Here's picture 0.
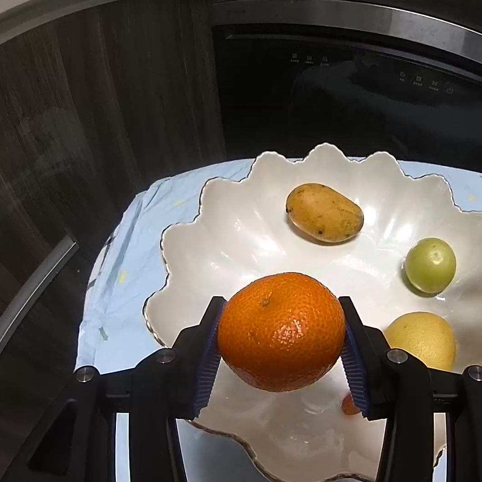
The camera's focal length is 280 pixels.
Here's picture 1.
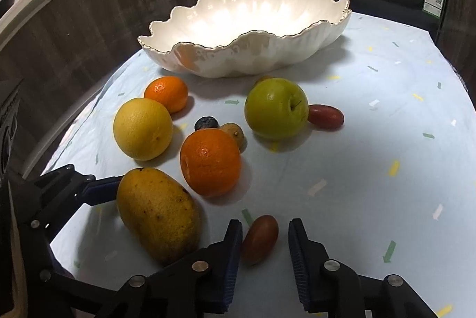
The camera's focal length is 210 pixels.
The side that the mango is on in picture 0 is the right.
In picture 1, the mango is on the left.
